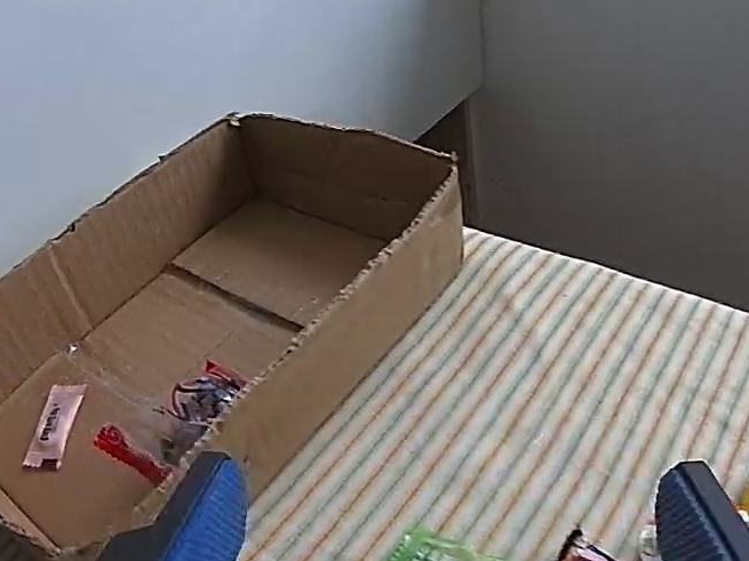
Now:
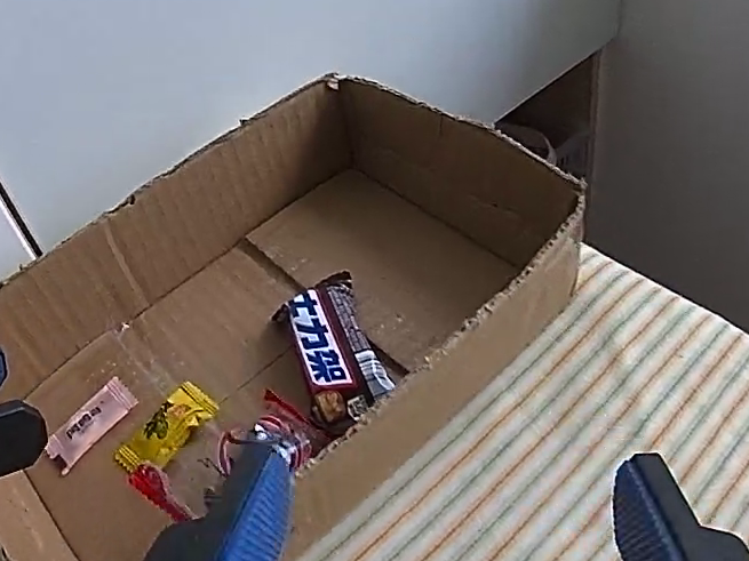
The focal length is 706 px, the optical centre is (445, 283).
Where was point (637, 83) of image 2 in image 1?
[507, 125]
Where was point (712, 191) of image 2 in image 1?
[591, 212]
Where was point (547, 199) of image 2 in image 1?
[426, 177]
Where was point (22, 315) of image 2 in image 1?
out of view
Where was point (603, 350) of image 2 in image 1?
[495, 300]
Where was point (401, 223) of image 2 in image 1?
[307, 232]
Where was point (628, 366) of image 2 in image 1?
[519, 308]
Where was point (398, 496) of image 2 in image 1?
[336, 438]
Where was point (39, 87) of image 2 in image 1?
out of view
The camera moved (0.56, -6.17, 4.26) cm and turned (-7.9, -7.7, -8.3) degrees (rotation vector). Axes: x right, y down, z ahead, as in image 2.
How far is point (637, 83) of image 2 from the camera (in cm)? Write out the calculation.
In image 1: (507, 125)
Lens distortion: too large to triangulate
Depth ~ 75.8 cm
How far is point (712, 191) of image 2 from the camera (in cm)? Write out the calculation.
In image 1: (591, 212)
Lens distortion: too large to triangulate
Depth ~ 77.2 cm
